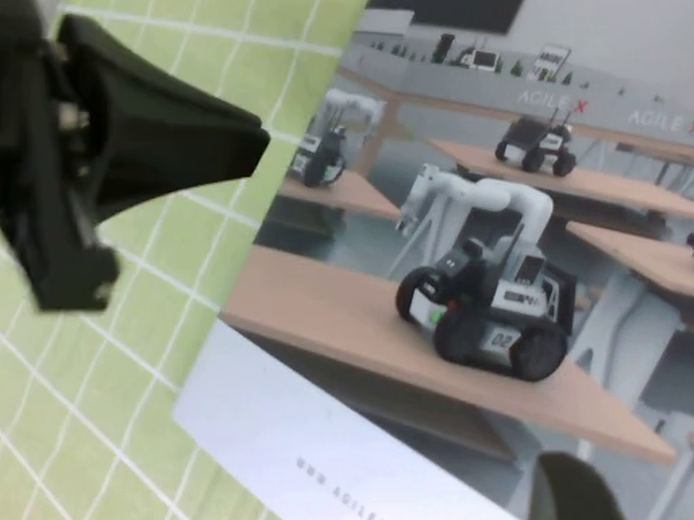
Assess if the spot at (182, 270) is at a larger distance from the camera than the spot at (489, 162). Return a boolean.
True
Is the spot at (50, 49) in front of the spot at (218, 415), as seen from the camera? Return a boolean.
True
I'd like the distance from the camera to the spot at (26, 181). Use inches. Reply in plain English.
Seen from the camera, the spot at (26, 181) lies at a depth of 9.1 in.
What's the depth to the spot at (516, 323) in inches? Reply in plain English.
From where the picture was taken, the spot at (516, 323) is about 9.9 in away.
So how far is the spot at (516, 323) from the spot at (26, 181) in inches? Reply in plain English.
The distance separating the spot at (516, 323) and the spot at (26, 181) is roughly 5.9 in.
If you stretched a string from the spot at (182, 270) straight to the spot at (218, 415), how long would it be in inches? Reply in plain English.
From the spot at (182, 270) to the spot at (218, 415) it is 3.6 in.
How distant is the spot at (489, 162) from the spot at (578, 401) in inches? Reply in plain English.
From the spot at (578, 401) to the spot at (489, 162) it is 3.5 in.
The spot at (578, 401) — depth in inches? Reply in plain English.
The spot at (578, 401) lies at roughly 9.1 in from the camera.
